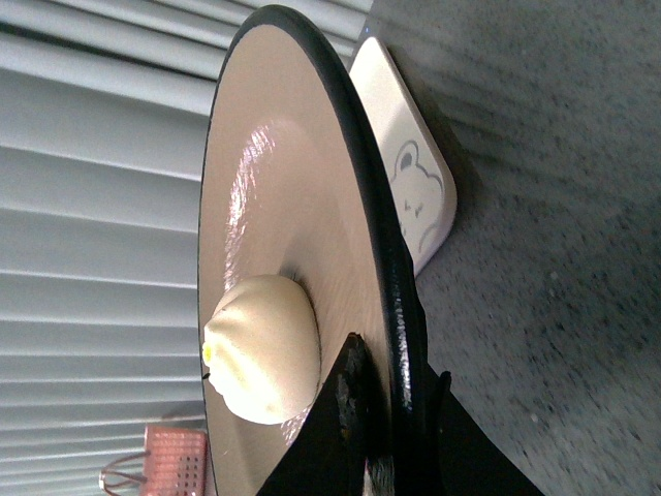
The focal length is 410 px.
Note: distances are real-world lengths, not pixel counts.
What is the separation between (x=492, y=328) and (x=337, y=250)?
0.12m

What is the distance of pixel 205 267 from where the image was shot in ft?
0.87

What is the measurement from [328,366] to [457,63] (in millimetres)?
228

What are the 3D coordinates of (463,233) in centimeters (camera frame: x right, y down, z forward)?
(7.8, -1.2, 24.3)

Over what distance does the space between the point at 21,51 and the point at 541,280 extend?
53.2 cm

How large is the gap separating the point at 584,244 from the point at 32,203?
2.152 ft

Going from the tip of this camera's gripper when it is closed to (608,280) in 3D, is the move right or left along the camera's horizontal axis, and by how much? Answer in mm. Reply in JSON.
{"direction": "right", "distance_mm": 99}

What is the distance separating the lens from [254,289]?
156 mm

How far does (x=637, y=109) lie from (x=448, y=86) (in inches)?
5.54

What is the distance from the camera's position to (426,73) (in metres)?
0.31

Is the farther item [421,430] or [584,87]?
[584,87]

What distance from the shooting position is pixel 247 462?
206mm

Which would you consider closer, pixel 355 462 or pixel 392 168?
pixel 355 462

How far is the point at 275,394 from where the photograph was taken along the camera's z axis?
0.14 metres

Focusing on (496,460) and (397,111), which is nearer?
(496,460)

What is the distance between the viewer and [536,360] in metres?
0.18

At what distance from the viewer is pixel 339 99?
0.263ft

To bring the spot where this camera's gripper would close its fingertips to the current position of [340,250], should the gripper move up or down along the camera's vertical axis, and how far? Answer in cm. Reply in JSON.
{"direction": "up", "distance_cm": 2.3}

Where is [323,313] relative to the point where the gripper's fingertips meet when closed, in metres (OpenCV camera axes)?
(-0.010, -0.001, 0.043)

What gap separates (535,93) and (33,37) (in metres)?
0.49

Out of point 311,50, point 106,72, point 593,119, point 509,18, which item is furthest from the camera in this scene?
point 106,72

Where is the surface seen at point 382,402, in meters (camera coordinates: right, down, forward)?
(0.009, 0.027, 0.074)

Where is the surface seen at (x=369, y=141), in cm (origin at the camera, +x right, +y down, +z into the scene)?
(0.7, -2.0, 7.5)

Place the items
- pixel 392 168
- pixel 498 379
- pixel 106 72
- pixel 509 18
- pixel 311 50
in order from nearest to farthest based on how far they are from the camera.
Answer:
pixel 311 50 → pixel 498 379 → pixel 509 18 → pixel 392 168 → pixel 106 72

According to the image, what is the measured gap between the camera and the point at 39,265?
2.144 feet

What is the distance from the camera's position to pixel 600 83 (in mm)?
171

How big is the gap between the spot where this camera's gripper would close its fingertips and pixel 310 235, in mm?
60
